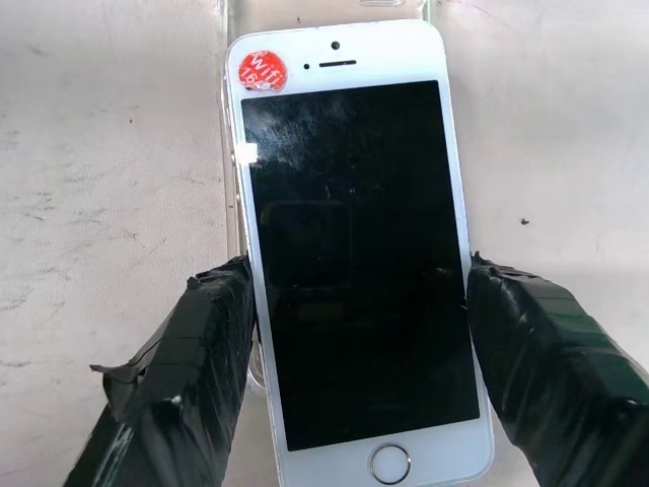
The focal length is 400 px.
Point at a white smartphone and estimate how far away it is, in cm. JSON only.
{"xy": [354, 255], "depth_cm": 9.6}
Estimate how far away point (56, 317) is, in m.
0.102
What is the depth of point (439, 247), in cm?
9.7
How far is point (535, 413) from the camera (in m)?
0.067
